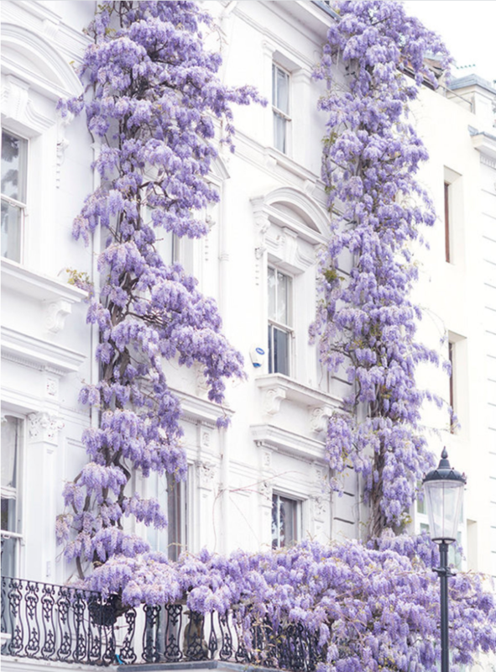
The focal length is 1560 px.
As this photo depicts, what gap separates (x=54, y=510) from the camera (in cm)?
1733

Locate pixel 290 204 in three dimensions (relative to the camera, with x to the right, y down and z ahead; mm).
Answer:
(621, -1906, 22656)

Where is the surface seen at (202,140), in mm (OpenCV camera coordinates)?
(-586, -2523, 20188)

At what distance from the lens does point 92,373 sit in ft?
59.9

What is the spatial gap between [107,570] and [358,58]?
10.6 metres

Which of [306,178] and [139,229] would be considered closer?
[139,229]

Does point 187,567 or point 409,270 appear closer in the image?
point 187,567

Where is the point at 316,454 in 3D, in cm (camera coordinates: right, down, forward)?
(98, 168, 2214)

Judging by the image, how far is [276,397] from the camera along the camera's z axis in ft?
69.4

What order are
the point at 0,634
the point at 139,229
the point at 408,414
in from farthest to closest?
the point at 408,414
the point at 139,229
the point at 0,634

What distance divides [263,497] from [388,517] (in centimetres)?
233

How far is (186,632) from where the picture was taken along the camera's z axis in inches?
669

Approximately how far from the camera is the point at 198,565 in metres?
17.2

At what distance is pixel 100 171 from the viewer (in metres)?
18.8

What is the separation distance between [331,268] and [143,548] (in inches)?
278

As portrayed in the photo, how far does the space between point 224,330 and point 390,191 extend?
4.31 m

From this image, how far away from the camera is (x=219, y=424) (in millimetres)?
19859

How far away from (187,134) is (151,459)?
13.8 ft

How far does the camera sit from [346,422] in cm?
2247

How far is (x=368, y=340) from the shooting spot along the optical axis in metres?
23.1

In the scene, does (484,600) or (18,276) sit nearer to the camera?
(18,276)

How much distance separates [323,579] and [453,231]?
9.52 m

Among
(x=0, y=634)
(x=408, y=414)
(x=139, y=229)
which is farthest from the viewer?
(x=408, y=414)
